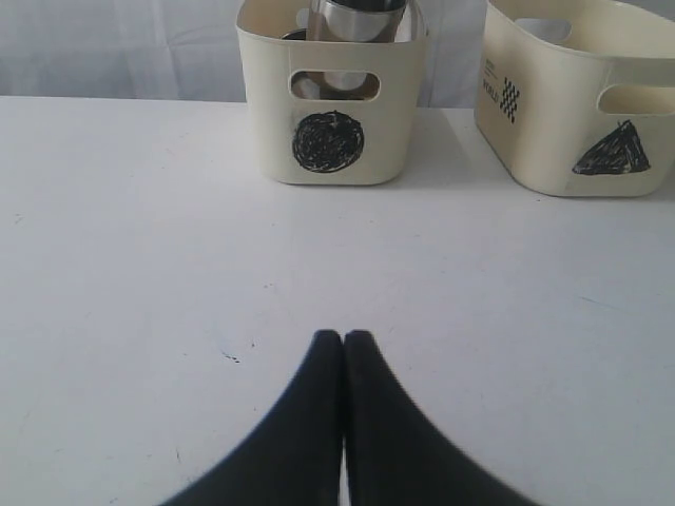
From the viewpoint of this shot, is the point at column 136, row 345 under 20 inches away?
Yes
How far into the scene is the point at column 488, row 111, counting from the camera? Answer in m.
0.596 metres
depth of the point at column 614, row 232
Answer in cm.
47.0 centimetres
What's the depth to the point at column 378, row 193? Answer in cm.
51.1 centimetres
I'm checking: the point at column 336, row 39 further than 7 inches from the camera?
Yes
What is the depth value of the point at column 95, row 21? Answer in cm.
71.0 centimetres
